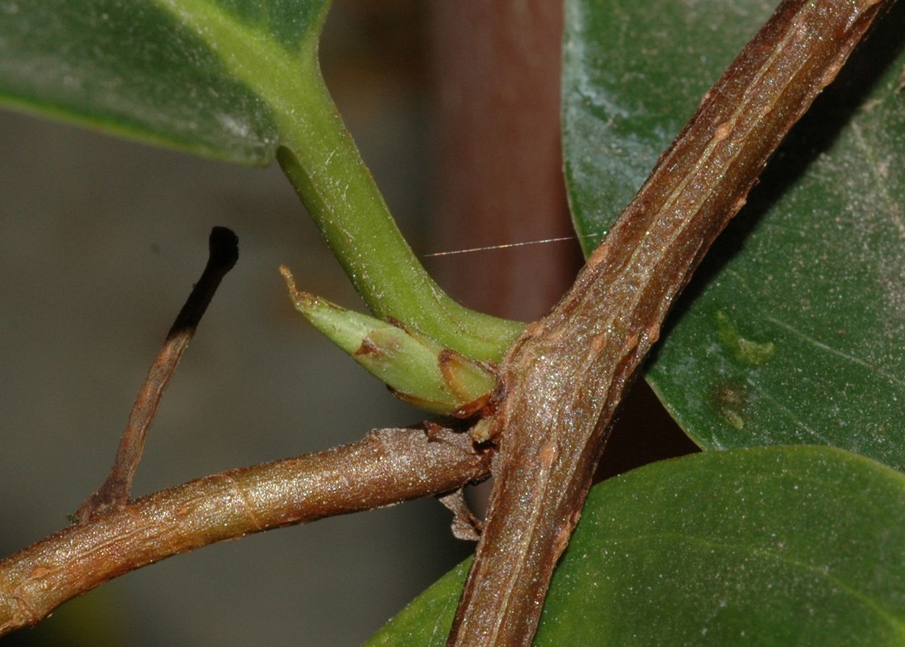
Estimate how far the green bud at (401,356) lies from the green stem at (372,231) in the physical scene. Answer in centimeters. about 0.6 cm
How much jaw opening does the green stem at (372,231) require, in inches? about 0.1 in
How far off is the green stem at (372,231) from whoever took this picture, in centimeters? about 5.1 cm
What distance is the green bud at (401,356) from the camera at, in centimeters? about 4.8 cm
